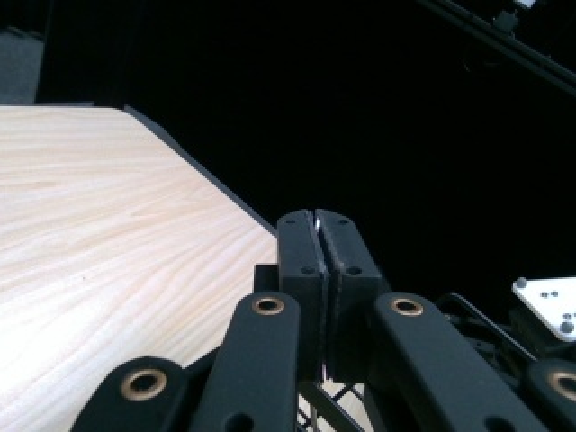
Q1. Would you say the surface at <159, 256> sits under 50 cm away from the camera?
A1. Yes.

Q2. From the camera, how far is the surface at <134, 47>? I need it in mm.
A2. 1396 mm.

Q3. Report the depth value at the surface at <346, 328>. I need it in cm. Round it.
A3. 8 cm.

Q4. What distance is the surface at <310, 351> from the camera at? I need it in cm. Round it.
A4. 8 cm.

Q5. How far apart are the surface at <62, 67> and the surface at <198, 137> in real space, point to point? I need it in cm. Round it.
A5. 51 cm.

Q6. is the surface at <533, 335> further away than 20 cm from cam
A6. Yes.

